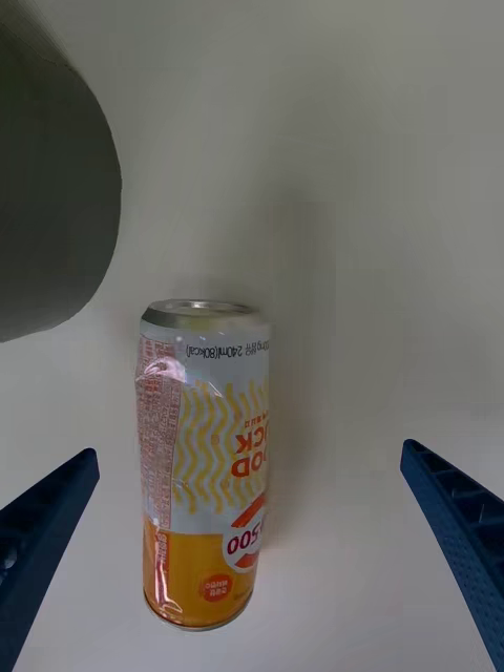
Query: Tell me the distance from the viewpoint to the can. Measure in centimetres.
Result: 16 cm
Query: Is the can's width bigger than 8 cm? (yes/no)
Result: No
Query: What does the can measure lengthwise in centimetres?
Result: 14 cm
